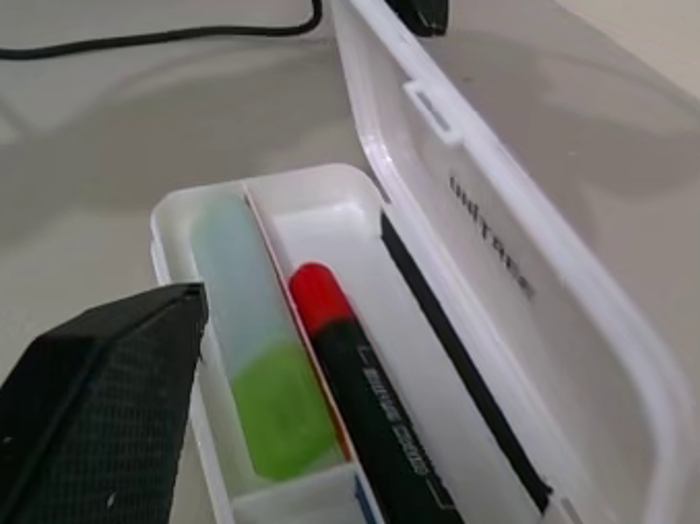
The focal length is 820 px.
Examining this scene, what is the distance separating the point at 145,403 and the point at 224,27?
0.384 m

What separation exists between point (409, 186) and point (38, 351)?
0.230 metres

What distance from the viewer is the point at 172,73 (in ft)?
1.348

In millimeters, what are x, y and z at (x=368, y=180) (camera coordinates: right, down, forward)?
(8, -32, 319)

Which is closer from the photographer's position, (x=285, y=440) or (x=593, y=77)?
(x=285, y=440)

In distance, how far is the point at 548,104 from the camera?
401 millimetres

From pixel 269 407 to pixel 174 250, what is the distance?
0.093 metres

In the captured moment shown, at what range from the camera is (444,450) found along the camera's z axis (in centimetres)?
23.9

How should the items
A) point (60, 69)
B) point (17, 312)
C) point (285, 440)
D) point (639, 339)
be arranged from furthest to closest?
point (60, 69)
point (17, 312)
point (285, 440)
point (639, 339)

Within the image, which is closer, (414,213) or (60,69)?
(414,213)

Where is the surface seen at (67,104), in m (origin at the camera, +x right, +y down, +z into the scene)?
(-0.131, -0.074, 0.389)

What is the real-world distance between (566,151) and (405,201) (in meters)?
0.107

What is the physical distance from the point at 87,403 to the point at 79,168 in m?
0.302

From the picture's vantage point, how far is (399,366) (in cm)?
26.4

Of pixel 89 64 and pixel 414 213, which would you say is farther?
pixel 89 64

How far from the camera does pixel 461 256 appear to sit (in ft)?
0.867

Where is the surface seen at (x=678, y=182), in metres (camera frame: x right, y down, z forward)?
(0.147, -0.035, 0.352)

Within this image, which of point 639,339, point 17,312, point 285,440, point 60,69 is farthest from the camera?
point 60,69

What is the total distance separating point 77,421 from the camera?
6.8 centimetres

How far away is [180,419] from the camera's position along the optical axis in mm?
93

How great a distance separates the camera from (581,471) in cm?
21.4

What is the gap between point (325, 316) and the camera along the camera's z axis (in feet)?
0.851

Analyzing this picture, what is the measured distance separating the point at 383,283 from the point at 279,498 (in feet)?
0.316
